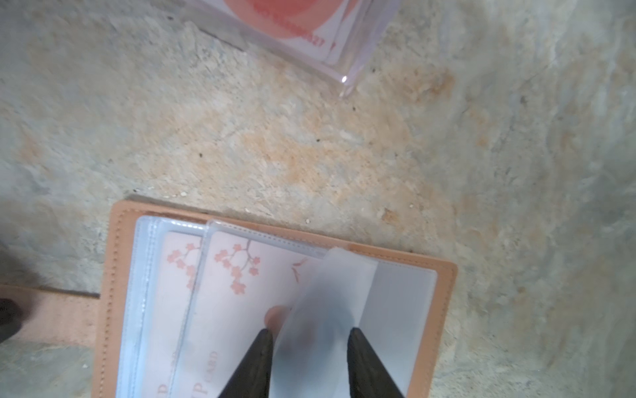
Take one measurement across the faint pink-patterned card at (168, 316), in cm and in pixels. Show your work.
True size: about 1.4 cm
Edge pixels: (153, 313), (184, 319)
Apparent size = sqrt((184 - 153)^2 + (319 - 313)^2) = 32 px
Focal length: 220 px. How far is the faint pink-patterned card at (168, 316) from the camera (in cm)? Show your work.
Distance from the camera = focal length * true size / apparent size = 220 * 1.4 / 32 = 9.6 cm
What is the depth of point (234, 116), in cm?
9.7
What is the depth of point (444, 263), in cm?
12.0
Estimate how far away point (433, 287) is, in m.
0.120
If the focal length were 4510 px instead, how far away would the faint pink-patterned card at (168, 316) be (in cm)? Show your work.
Distance from the camera = focal length * true size / apparent size = 4510 * 1.4 / 32 = 197.3 cm
